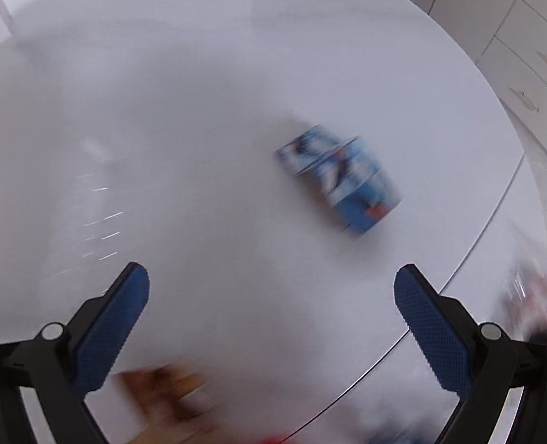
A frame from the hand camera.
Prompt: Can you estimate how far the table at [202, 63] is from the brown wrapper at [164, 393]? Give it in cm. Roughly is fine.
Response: 31 cm

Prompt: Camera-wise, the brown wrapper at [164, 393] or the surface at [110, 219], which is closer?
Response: The brown wrapper at [164, 393]

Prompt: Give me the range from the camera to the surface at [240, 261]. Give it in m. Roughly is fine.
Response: 0.23 m

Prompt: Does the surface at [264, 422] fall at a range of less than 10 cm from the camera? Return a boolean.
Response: False

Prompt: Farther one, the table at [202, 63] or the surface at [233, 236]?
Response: The table at [202, 63]

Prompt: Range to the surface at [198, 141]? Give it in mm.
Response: 261 mm

